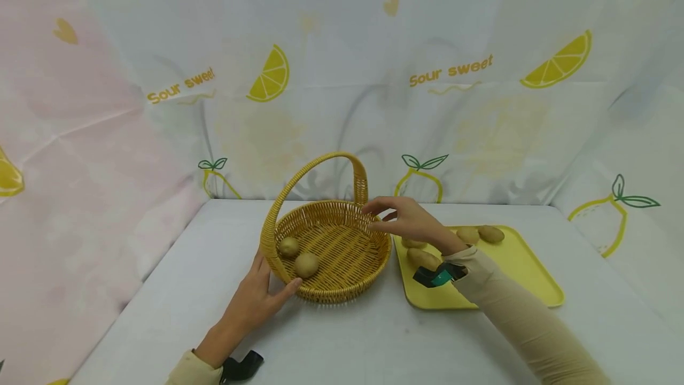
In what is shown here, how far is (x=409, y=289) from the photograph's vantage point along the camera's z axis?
471 mm

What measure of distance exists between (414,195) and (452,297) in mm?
300

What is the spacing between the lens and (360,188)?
0.531 metres

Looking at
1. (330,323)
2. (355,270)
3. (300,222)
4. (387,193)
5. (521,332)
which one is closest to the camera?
(521,332)

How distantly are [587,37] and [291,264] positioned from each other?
71.9 cm

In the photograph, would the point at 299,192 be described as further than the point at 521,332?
Yes

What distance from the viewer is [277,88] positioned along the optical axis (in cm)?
51.8

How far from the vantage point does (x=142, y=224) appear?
53.1cm

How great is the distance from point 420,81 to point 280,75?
0.282 meters

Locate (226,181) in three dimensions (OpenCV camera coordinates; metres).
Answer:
(-0.336, -0.034, 0.691)

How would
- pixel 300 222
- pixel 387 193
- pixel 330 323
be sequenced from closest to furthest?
pixel 330 323 → pixel 300 222 → pixel 387 193

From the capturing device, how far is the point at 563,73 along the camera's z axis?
483 mm

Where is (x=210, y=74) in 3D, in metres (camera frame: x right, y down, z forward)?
(-0.290, -0.275, 0.529)

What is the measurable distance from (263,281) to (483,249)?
470 millimetres

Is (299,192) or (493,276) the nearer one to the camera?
(493,276)

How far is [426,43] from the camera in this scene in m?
0.476

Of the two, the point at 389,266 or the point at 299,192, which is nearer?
the point at 389,266

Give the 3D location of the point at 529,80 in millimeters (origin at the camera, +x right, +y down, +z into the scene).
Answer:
(363, -249, 505)

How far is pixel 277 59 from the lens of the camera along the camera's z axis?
1.586 feet

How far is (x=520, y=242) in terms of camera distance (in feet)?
1.831

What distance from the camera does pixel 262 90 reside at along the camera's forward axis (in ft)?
1.667

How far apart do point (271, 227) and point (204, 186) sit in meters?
0.484

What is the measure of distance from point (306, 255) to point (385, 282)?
17.0 cm
